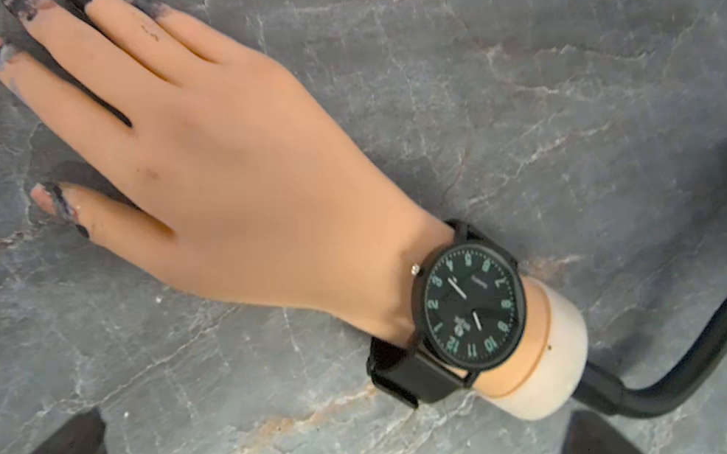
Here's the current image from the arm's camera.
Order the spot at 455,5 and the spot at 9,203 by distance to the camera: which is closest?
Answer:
The spot at 9,203.
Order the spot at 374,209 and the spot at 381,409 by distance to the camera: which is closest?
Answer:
The spot at 374,209.
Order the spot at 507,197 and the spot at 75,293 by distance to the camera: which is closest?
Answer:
The spot at 75,293.
